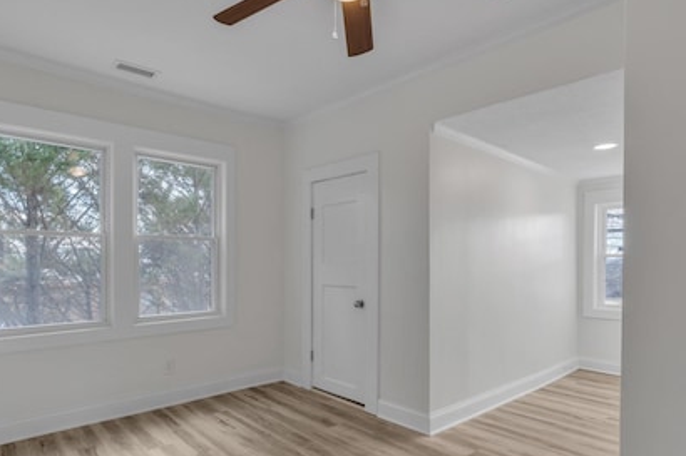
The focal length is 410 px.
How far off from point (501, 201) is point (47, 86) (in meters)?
3.70

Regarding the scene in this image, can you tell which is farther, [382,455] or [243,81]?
[243,81]

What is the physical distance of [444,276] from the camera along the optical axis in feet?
10.2

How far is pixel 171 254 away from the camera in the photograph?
3377 millimetres

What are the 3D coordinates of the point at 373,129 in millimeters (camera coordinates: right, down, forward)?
(207, -773, 3443)

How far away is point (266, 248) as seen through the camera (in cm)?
400

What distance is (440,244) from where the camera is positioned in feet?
10.1

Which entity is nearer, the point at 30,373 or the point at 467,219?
the point at 30,373

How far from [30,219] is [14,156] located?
1.48ft

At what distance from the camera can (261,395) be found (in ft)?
11.6

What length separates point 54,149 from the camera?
2769 millimetres

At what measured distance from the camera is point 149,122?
325 centimetres

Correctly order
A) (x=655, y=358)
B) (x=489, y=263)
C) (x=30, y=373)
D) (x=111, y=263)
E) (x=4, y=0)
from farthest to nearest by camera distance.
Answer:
(x=489, y=263), (x=111, y=263), (x=30, y=373), (x=4, y=0), (x=655, y=358)

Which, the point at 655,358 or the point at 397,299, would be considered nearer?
the point at 655,358

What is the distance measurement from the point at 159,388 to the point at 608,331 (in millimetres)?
4887

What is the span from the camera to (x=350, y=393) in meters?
3.44

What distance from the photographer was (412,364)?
301 centimetres

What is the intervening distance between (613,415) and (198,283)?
3648mm

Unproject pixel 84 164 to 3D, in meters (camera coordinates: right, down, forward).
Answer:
(-2.00, -0.48, 2.90)

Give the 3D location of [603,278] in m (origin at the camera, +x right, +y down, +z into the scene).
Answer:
(2.98, 0.64, 5.24)

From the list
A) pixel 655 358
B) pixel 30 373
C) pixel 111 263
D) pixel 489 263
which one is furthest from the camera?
pixel 489 263

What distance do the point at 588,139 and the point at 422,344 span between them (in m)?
2.15

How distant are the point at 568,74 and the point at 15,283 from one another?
370 centimetres
